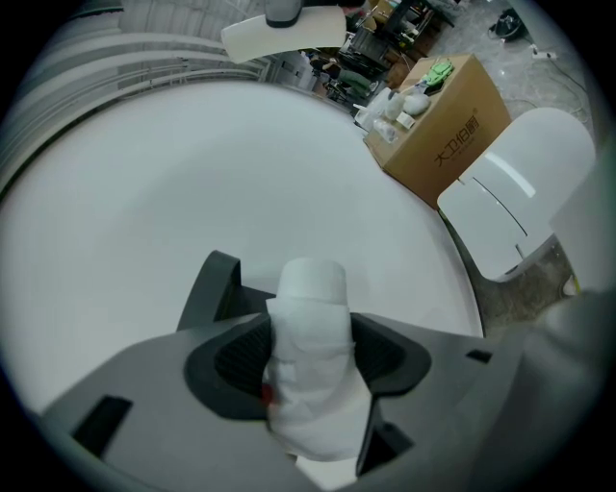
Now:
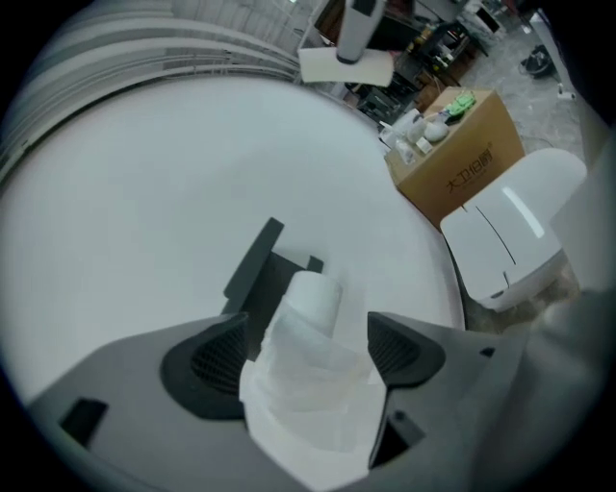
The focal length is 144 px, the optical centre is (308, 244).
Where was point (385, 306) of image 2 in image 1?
[399, 313]
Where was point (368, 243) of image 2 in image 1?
[366, 241]
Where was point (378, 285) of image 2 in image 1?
[388, 291]
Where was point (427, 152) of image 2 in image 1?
[410, 127]
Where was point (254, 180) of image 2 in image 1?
[210, 189]
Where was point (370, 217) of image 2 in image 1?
[362, 208]
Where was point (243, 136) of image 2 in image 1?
[197, 140]
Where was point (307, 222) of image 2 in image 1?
[286, 231]
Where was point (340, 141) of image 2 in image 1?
[313, 129]
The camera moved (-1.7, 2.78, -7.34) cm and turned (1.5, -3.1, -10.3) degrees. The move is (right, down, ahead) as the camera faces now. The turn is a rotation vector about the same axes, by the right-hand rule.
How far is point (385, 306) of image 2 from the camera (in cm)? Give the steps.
In image 1: (399, 313)
Lens distortion: too large to triangulate
Estimated depth: about 29.7 cm
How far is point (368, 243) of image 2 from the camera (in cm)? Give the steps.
In image 1: (366, 241)
Lens distortion: small
Corrected for the turn = (366, 241) rotated by (-1.5, 3.1, 10.3) degrees = (375, 256)
Shift in y = 256 - 243 = 13 px
Pixels from centre = 256 - 244 = 12 px
Depth = (focal length * move down - pixels from centre * move ahead) / shift = (144 * 2.78 - 12 * (-7.34)) / 13 = (400.32 - (-88.08)) / 13 = 488.4 / 13 = 37.6 cm
